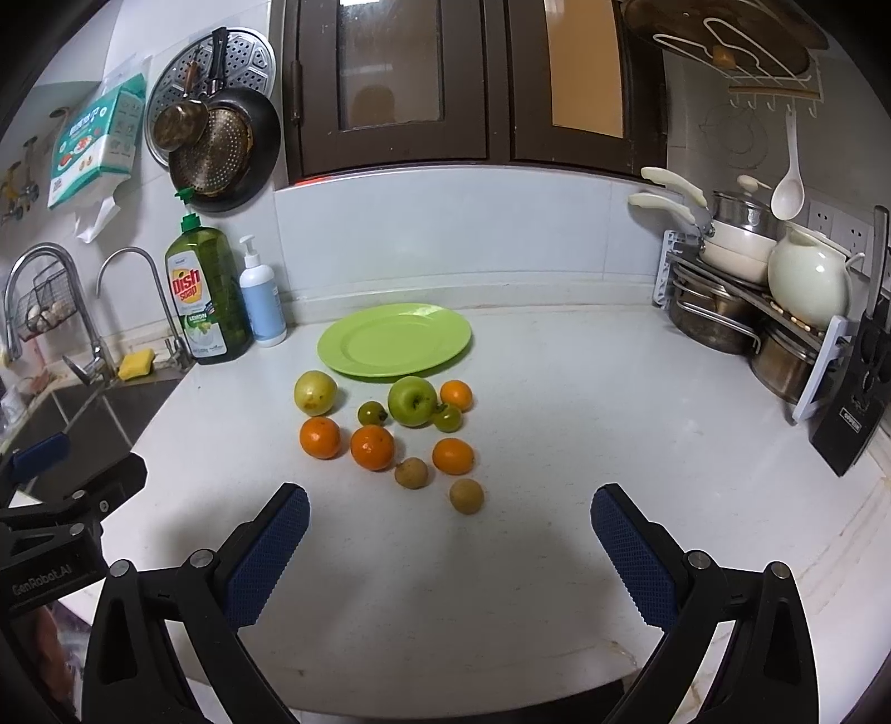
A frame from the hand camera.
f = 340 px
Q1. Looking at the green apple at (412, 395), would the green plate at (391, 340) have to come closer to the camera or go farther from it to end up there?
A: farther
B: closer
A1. B

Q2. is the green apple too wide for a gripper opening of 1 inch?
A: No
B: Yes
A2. B

